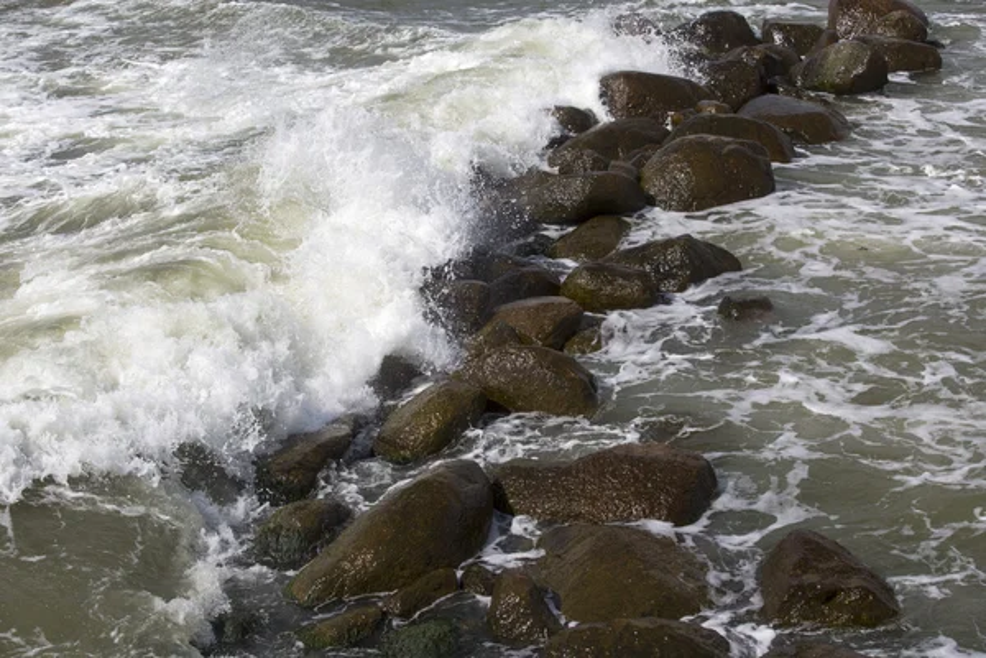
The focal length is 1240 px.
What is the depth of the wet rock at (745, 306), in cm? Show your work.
Edge pixels: (717, 308), (773, 309)
Actual span ~ 37.9 cm
Span in pixels = sqrt((773 - 717)**2 + (309 - 308)**2) = 56 px
Depth = focal length * actual span / span in pixels = 1240 * 37.9 / 56 = 839.2 cm
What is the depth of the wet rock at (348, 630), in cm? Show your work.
Edge pixels: (303, 647), (386, 612)
Actual span ~ 39.7 cm
Span in pixels = sqrt((386 - 303)**2 + (647 - 612)**2) = 90 px
Depth = focal length * actual span / span in pixels = 1240 * 39.7 / 90 = 547.0 cm
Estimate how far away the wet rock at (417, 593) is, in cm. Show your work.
Edge pixels: (386, 612), (457, 572)
Actual span ~ 37.8 cm
Span in pixels = sqrt((457 - 386)**2 + (612 - 572)**2) = 81 px
Depth = focal length * actual span / span in pixels = 1240 * 37.8 / 81 = 578.7 cm
